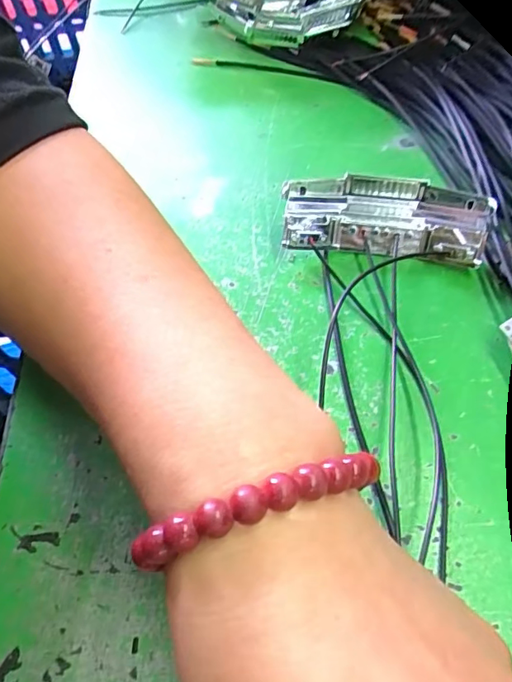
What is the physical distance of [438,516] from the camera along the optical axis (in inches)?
7.53

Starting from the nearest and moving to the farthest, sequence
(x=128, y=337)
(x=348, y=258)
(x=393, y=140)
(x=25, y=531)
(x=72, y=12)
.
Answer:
(x=128, y=337)
(x=25, y=531)
(x=348, y=258)
(x=393, y=140)
(x=72, y=12)

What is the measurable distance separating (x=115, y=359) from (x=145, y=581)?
3.71 inches

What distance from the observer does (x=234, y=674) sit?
101 millimetres

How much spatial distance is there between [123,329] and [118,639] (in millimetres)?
111

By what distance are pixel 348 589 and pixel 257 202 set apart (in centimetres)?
22.4

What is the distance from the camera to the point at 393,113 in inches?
13.04

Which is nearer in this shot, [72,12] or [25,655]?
[25,655]

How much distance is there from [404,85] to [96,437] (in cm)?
28.3

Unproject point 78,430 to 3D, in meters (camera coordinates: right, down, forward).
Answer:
(-0.076, 0.038, 0.220)

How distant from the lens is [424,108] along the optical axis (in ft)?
1.057

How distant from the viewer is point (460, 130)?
0.305 metres

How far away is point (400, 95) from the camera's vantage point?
332 millimetres

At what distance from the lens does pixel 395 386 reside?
0.221 meters

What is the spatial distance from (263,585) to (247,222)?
0.212 meters

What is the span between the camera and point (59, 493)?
0.206 m

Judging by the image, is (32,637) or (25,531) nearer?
(32,637)

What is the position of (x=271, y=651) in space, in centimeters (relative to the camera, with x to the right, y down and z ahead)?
(0.3, 6.0, 10.0)

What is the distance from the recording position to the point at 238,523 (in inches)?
4.32

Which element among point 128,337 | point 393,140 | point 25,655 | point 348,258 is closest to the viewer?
point 128,337

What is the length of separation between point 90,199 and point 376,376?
0.443ft

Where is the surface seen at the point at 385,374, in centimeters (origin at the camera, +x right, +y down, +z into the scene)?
(5.6, 1.5, 22.5)
